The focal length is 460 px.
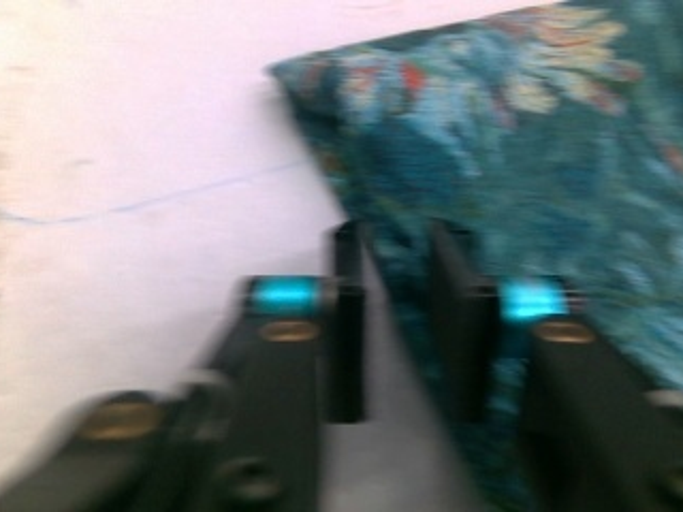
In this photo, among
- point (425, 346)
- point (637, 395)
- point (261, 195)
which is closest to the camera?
point (637, 395)

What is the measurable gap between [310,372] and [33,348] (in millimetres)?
76

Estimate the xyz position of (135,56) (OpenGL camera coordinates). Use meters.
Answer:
(-0.066, 0.064, -0.151)

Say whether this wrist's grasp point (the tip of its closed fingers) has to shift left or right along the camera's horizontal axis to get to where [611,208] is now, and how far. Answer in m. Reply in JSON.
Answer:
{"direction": "right", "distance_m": 0.054}

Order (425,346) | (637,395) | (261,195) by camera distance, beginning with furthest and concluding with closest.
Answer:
(261,195)
(425,346)
(637,395)

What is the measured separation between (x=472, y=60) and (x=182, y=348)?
0.107m

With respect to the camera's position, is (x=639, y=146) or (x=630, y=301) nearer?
(x=630, y=301)

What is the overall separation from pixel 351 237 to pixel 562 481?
5.5 cm

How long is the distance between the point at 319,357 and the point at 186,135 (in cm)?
9.6

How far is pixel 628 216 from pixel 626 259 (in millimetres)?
15

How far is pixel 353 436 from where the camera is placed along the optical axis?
9.9 cm

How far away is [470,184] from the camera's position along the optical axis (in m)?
0.108

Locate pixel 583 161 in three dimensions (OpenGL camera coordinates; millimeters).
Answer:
(64, 25, -121)

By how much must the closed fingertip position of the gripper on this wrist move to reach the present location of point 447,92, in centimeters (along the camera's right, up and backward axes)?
(1.4, 4.9, -0.5)

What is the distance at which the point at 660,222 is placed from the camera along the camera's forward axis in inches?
4.38

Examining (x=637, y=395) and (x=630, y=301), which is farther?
(x=630, y=301)

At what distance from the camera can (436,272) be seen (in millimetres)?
91

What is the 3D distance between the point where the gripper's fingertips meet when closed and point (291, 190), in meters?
0.041

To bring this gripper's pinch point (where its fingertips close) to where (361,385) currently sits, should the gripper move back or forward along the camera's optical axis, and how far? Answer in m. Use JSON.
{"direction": "back", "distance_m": 0.032}

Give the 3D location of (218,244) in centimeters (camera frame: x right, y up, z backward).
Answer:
(-3.1, 0.3, -11.9)

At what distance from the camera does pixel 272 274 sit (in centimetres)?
11.6

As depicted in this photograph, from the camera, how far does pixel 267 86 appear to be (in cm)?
14.8

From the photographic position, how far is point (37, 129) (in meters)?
0.134

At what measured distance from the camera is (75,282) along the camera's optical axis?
11.2 cm

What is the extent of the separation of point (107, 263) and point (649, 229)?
0.434 ft

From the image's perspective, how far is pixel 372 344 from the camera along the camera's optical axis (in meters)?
0.098

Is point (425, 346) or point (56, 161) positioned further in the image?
point (56, 161)
